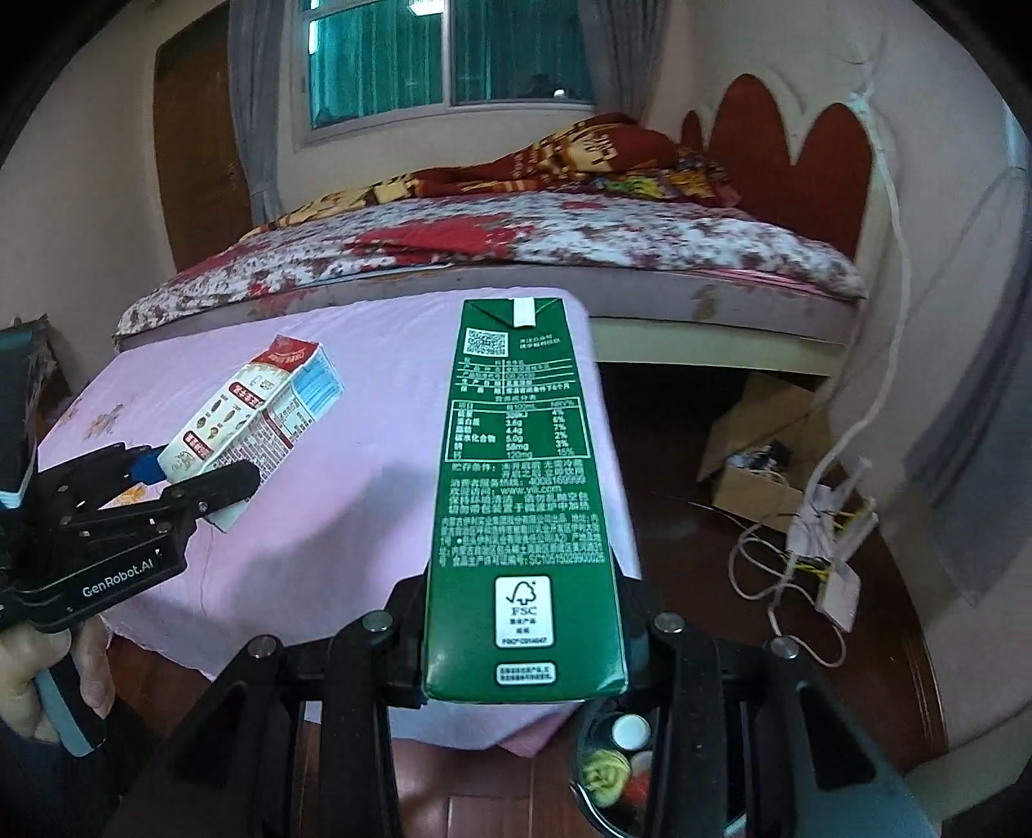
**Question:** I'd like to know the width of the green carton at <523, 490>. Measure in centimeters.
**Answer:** 3.7

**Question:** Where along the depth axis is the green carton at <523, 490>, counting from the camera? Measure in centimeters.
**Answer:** 8.7

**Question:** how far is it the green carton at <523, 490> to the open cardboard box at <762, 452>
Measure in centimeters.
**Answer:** 100.3

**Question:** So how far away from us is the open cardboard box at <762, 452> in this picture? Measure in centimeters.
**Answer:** 87.7

